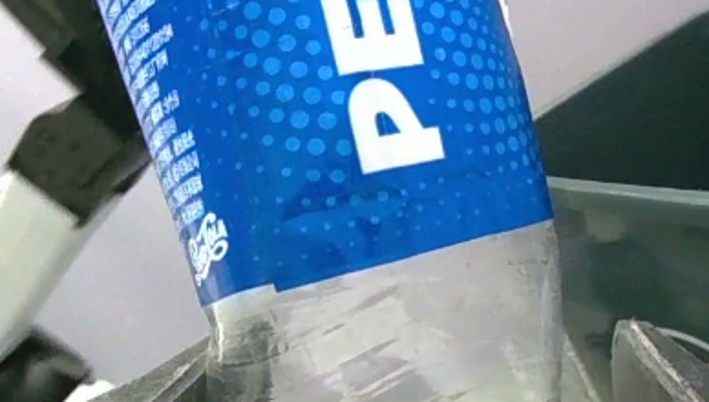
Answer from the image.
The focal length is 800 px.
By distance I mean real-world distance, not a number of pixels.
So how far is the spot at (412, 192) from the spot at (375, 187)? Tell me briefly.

Best guess: 0.2 inches.

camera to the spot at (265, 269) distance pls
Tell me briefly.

It's 4.1 inches away.

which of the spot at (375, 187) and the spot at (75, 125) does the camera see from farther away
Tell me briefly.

I think the spot at (75, 125).

